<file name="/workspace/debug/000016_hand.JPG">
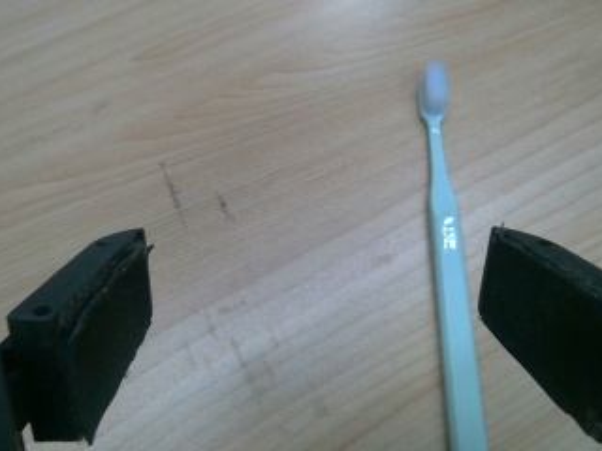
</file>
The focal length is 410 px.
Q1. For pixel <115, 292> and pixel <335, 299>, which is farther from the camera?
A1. Looks like pixel <335, 299>.

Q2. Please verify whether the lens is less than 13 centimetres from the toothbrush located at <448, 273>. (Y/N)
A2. N

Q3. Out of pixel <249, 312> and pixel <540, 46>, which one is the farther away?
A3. Pixel <540, 46>.

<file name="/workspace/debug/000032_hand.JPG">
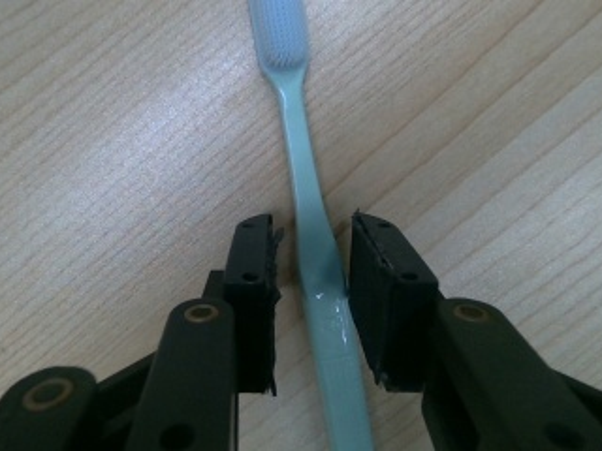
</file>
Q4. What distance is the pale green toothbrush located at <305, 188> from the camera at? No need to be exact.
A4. Close to 10 centimetres.

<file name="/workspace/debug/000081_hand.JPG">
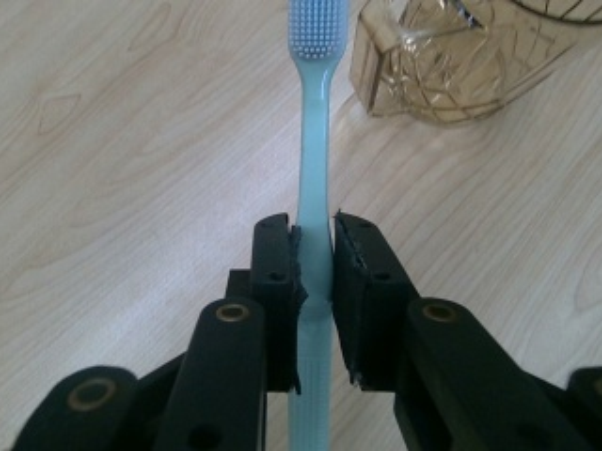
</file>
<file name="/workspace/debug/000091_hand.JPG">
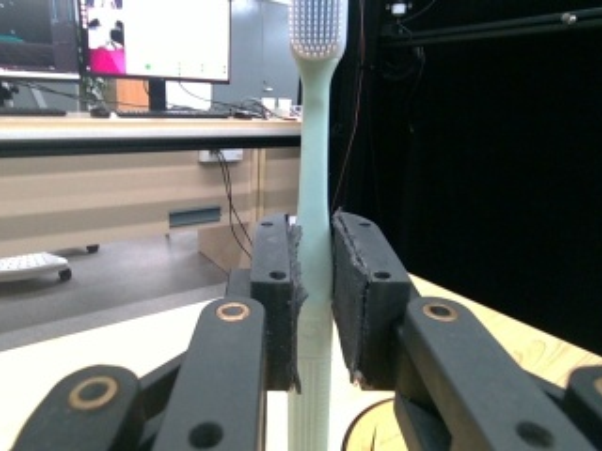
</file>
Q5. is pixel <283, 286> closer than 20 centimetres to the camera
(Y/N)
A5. Y

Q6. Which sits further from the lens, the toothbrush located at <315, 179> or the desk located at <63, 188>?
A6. The desk is the farther one.

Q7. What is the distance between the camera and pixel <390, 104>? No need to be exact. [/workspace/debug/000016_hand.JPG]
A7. Close to 22 centimetres.

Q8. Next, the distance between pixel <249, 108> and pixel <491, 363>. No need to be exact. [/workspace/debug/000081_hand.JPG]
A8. The distance is about 19 centimetres.

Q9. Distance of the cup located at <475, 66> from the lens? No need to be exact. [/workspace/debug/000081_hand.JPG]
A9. Looks like 17 centimetres.

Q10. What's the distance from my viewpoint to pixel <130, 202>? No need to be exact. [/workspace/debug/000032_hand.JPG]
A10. Roughly 11 centimetres.

